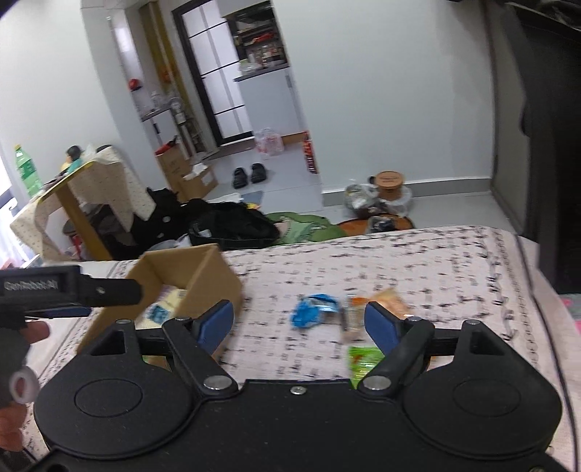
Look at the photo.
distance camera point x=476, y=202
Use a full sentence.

Point x=476, y=202 has a depth from the camera of 1.125 meters.

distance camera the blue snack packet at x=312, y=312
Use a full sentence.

The blue snack packet at x=312, y=312 has a depth from the camera of 0.295 meters.

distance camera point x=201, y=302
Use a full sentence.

Point x=201, y=302 has a depth from the camera of 0.281 meters.

